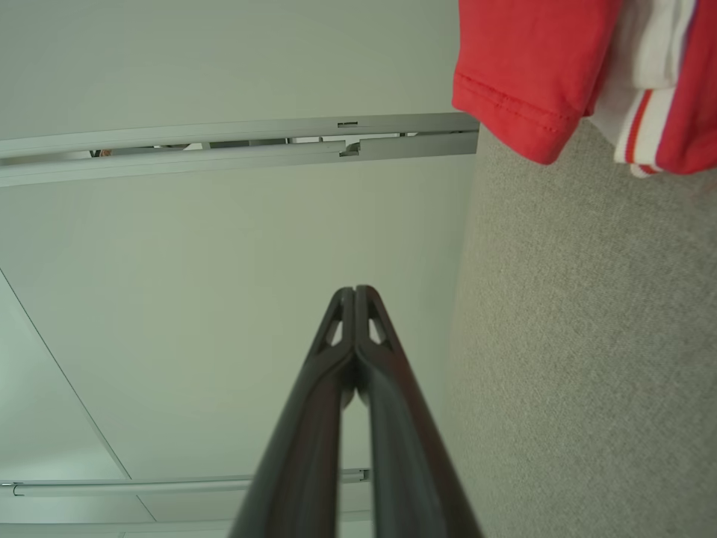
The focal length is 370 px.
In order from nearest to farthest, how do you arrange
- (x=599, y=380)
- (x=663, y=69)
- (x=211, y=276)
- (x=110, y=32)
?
(x=663, y=69) → (x=599, y=380) → (x=110, y=32) → (x=211, y=276)

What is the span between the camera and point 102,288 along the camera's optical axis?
554mm

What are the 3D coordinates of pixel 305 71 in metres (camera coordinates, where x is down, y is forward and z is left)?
(-0.244, 0.445, 0.064)

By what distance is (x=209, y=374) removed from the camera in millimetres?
665

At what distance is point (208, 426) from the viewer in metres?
0.73

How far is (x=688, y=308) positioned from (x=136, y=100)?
1.811 feet

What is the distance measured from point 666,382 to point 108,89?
0.58 m

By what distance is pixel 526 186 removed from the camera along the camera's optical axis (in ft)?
0.70

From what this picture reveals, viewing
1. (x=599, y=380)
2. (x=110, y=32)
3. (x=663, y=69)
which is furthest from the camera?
(x=110, y=32)

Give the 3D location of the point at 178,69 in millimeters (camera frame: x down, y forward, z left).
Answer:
(-243, 431, 219)

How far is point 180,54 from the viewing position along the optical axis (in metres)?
0.42

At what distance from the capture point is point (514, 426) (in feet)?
0.80

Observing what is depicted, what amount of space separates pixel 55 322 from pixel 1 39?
414 mm

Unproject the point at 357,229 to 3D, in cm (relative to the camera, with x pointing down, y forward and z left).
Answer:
(-6.0, 55.1, 0.1)

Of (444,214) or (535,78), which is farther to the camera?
(444,214)

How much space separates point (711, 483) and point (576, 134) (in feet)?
0.47

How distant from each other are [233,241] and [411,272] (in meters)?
0.28

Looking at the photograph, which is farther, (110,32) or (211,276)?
(211,276)

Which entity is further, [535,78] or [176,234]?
[176,234]

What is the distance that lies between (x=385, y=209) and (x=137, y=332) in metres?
0.46

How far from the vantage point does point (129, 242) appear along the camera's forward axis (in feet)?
1.71

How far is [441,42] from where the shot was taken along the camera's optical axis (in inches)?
17.34

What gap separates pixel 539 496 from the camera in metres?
0.22
